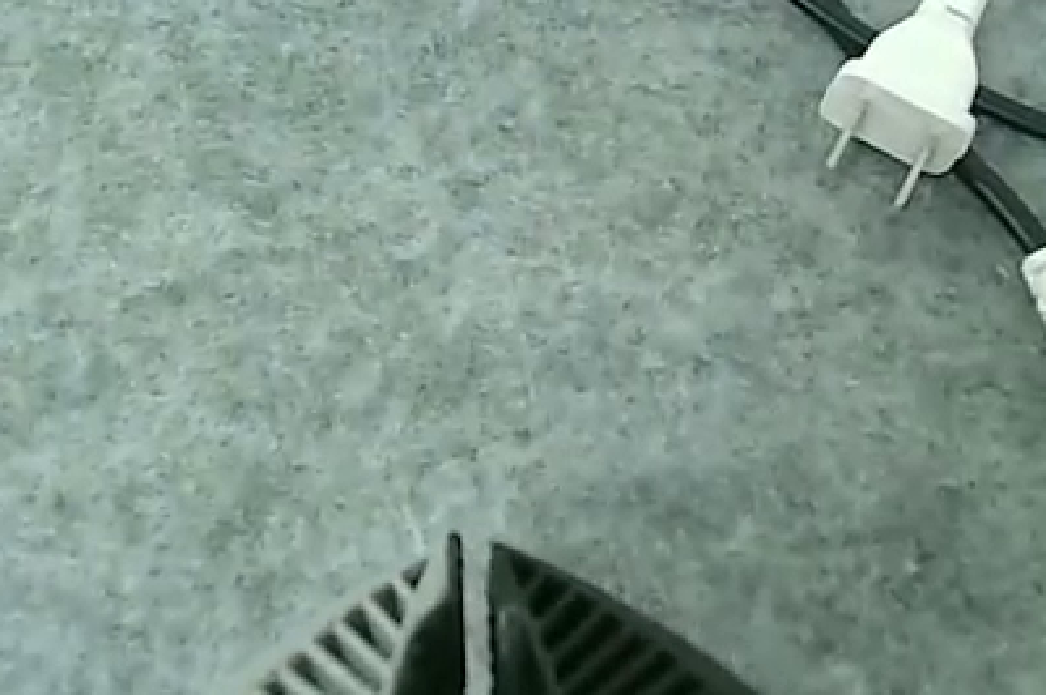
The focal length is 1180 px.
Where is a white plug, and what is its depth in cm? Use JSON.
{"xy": [898, 97], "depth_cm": 19.0}
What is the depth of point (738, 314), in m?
0.196
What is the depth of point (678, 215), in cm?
20.4
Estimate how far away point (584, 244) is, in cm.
20.2
